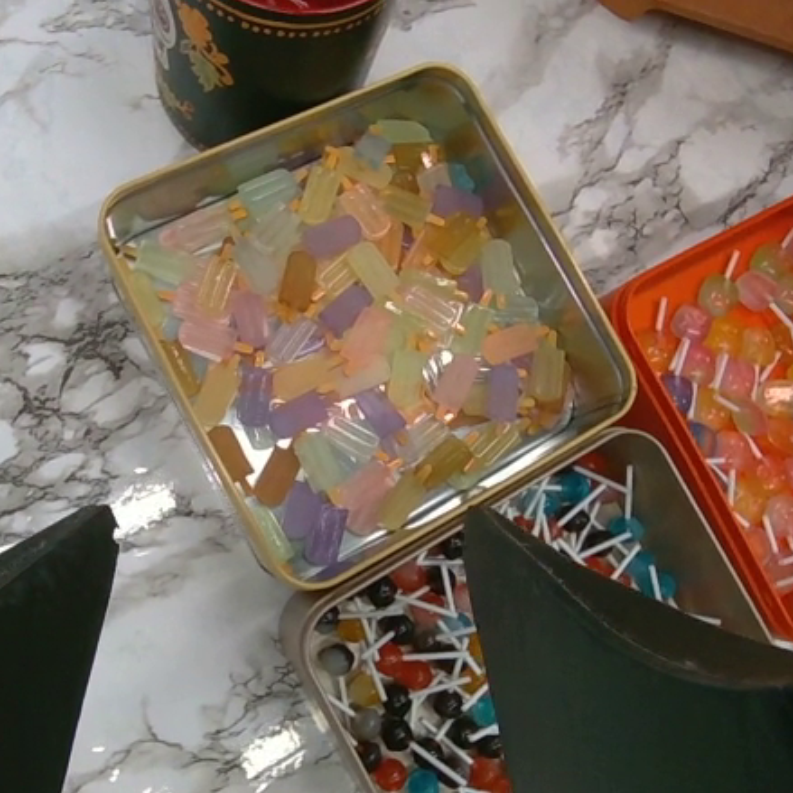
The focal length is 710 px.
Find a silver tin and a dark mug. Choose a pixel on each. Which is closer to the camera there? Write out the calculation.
Silver tin: pixel (452, 714), depth ≈ 31.9 cm
Dark mug: pixel (253, 55), depth ≈ 26.8 cm
Compare the depths: 26.8 < 31.9
Answer: dark mug
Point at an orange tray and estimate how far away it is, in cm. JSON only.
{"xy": [777, 425], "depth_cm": 37.7}
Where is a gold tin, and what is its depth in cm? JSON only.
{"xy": [362, 317], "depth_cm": 33.6}
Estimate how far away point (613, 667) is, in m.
0.072
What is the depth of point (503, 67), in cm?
39.0
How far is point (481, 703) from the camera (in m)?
0.324
